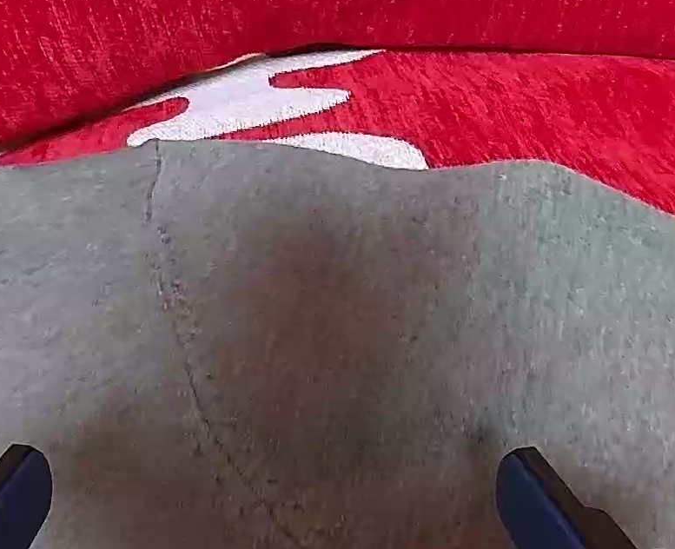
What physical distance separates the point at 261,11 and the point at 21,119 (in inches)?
4.77

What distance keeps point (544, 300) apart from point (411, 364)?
0.139ft

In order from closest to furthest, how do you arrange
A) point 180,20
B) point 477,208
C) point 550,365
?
1. point 550,365
2. point 477,208
3. point 180,20

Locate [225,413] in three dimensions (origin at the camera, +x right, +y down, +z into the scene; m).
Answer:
(-0.029, 0.037, 0.137)

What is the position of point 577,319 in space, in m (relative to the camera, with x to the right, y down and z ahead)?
(0.068, 0.012, 0.140)

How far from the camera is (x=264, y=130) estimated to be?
0.222 meters

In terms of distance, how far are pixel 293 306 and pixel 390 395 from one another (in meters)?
0.039

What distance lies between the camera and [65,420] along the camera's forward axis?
0.461ft

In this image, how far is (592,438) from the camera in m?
0.122

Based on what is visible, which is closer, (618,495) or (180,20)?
(618,495)

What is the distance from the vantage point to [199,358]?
14.8 cm

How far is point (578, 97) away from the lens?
21.5cm

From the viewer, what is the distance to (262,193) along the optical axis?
182mm

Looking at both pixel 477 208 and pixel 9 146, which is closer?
pixel 477 208

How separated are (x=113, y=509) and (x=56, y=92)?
0.179 meters

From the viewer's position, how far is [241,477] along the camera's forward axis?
0.126 m

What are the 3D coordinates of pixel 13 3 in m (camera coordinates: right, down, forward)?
(-0.124, -0.110, 0.165)

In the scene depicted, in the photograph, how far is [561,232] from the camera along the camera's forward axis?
15.1cm

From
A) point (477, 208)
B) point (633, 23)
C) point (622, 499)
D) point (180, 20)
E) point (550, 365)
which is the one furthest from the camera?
point (633, 23)

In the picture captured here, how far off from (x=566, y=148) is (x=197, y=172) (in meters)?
0.144

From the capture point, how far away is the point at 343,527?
0.382 feet

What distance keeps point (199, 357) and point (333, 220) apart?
6.0 cm
